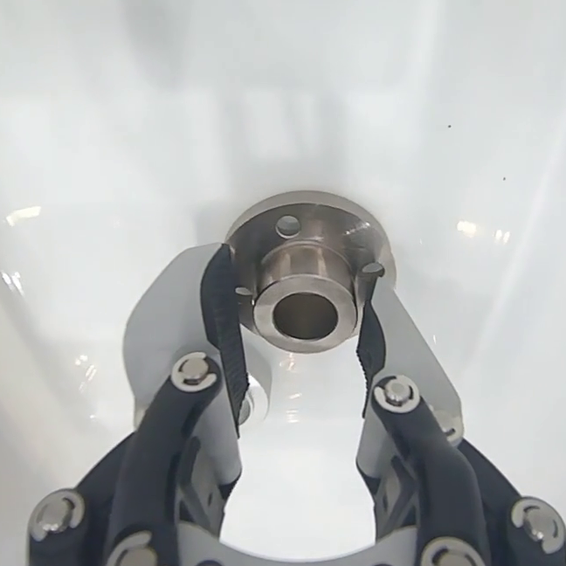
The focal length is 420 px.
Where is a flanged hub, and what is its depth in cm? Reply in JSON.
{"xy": [311, 287], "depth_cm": 11.9}
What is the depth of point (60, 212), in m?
0.13
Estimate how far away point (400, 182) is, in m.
0.12
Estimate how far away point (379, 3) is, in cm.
9.3
